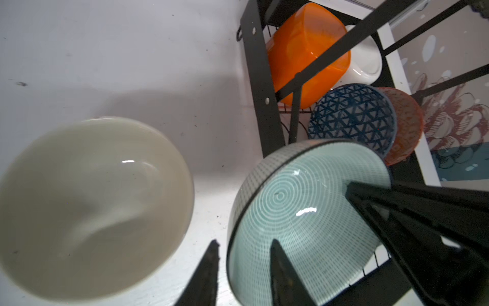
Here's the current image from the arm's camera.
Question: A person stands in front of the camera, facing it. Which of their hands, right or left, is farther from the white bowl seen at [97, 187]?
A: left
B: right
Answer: A: left

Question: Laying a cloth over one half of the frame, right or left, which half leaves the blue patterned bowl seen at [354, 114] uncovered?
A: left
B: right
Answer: A: left

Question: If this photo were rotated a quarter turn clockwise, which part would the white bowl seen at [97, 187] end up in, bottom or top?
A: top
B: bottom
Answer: A: top

